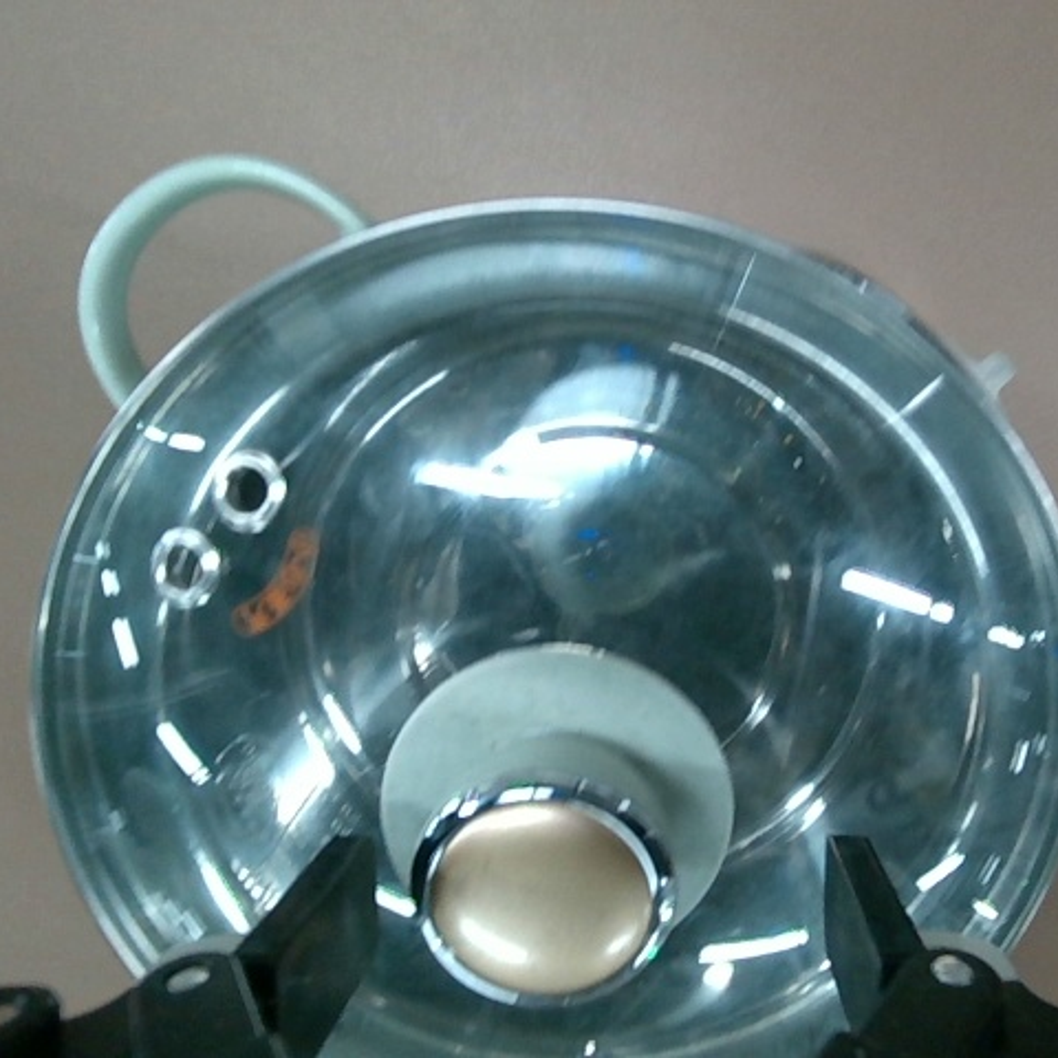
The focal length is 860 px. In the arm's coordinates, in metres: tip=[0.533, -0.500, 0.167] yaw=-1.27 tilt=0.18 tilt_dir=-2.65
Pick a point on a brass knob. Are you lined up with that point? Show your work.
Brass knob: at (543, 889)
Where the gripper would land: (601, 861)
Offset right in the image: about -0.010 m
Offset up in the image: about 0.009 m (measured in the arm's xy plane; from this camera angle, the point appears below the landing spot)
Image right, in the arm's axes = (cos(yaw), sin(yaw)) = (cos(-1.27), sin(-1.27)) = (0.296, -0.955)
Image up, in the arm's axes = (-sin(yaw), cos(yaw)) = (0.955, 0.296)
Move = offset right * image right + offset up * image up = -0.010 * (0.296, -0.955) + 0.009 * (0.955, 0.296) = (0.006, 0.012) m
Goal = tip + move = (0.533, -0.500) + (0.006, 0.012) = (0.539, -0.488) m
Length of the move = sqrt(0.006^2 + 0.012^2) = 0.013 m
Lined up (within 0.02 m)? 0.013 < 0.02, so yes
